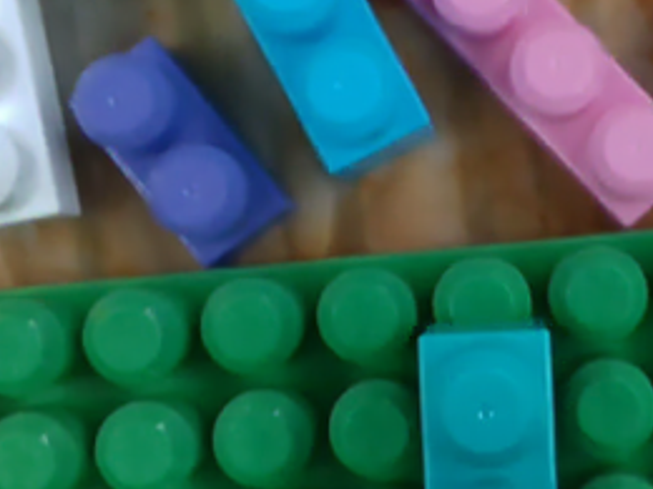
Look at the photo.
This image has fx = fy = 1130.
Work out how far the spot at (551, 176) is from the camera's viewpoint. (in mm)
342 millimetres, roughly.

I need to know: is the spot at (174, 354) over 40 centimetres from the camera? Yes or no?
no

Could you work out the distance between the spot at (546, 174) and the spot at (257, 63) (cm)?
About 9.5 centimetres, straight-line.

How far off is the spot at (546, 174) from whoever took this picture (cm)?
Somewhere near 34.2 centimetres.

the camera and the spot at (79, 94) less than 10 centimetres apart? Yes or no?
no

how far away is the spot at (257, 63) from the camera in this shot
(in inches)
It's about 14.0 inches away.

